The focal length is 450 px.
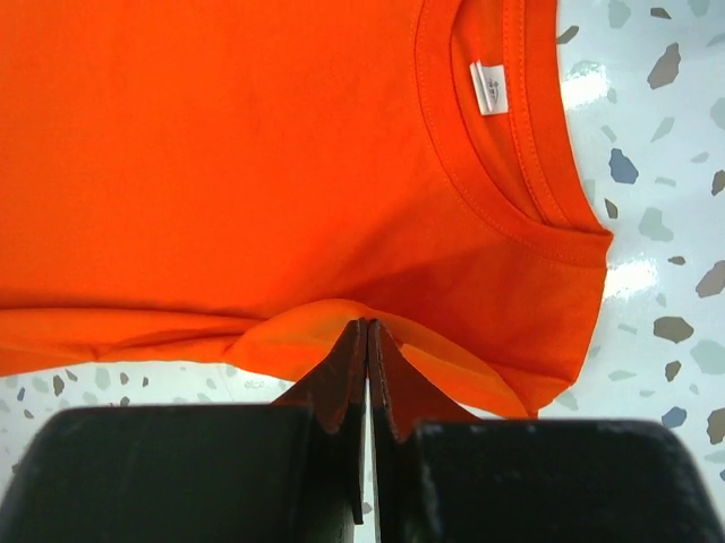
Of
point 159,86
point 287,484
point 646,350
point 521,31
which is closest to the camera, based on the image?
point 287,484

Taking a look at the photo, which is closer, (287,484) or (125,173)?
(287,484)

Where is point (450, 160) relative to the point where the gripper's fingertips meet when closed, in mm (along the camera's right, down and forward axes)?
(48, -88, 113)

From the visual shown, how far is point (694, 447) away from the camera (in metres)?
0.271

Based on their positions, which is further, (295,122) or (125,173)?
(125,173)

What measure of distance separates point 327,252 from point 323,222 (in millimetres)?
20

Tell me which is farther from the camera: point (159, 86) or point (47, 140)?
point (47, 140)

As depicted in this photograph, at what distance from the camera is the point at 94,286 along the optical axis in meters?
0.343

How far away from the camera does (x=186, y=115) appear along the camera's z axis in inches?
11.70

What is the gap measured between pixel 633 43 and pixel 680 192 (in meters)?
0.084

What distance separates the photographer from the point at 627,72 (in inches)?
9.28

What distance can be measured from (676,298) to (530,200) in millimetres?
102

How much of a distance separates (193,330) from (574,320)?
26.0 centimetres

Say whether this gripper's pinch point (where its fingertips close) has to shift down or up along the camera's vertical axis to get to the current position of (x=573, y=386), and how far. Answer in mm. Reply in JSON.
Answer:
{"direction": "down", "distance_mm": 50}

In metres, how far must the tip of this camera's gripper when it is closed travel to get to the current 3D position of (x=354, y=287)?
0.150

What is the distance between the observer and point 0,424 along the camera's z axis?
0.411 m

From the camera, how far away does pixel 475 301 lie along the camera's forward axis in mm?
280

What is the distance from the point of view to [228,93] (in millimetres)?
287

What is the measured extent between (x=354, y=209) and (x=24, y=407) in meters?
0.362

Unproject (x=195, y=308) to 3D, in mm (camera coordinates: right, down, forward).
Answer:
(-129, 22, 327)

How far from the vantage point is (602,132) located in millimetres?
245

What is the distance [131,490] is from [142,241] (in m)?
0.334

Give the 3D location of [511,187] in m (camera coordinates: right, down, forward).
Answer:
(0.081, -0.053, 0.257)

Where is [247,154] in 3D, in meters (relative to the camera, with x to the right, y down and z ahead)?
(-0.082, -0.082, 0.293)

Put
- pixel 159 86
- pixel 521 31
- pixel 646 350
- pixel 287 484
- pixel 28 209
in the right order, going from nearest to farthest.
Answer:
pixel 287 484 → pixel 521 31 → pixel 646 350 → pixel 159 86 → pixel 28 209

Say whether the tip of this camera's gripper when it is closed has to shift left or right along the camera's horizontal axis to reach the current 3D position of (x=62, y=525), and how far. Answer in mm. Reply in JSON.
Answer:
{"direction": "left", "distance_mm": 19}

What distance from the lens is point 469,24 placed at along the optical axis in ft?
0.802
